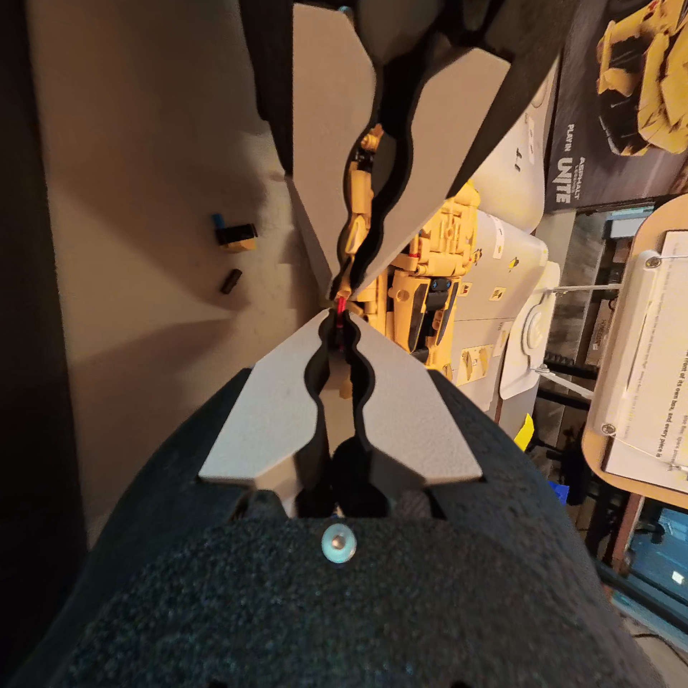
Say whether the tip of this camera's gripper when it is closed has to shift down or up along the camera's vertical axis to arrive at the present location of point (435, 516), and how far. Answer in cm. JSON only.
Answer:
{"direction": "down", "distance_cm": 5.1}

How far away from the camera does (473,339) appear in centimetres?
36.8

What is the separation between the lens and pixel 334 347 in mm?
235

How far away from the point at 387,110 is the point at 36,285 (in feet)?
0.517

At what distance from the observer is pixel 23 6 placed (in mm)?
108

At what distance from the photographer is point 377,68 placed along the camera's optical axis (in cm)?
8.3

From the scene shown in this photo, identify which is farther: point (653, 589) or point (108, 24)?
point (653, 589)

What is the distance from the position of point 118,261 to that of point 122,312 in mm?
25

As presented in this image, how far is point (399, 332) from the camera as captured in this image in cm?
20.0

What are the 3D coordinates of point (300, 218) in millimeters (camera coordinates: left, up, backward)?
(17, 50, -115)

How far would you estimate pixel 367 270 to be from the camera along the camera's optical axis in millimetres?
132

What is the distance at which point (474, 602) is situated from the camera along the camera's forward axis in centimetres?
4.3

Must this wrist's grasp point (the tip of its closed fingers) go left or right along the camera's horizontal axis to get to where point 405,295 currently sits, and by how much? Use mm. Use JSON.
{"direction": "right", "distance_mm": 42}

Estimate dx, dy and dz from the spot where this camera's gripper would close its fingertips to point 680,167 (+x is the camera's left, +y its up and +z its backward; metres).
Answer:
(-0.372, 0.179, -0.166)

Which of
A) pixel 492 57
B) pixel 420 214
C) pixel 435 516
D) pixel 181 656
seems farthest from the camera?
pixel 420 214

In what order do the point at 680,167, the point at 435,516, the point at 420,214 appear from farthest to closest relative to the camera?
the point at 680,167 > the point at 420,214 > the point at 435,516

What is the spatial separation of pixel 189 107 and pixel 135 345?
0.125 m

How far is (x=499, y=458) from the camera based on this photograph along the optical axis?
6.8 centimetres

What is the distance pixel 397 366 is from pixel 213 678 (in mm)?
78

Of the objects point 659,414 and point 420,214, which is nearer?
point 420,214

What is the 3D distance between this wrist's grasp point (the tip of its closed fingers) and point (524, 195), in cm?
31.9

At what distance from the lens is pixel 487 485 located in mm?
62

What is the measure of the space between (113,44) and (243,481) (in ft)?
0.622

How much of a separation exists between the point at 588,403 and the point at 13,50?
219.7cm

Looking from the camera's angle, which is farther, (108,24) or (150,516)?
(108,24)

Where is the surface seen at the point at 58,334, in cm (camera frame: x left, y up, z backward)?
(12.8, 0.4, -12.9)

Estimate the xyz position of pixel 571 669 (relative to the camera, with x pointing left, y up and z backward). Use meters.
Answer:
(-0.030, -0.042, -0.038)
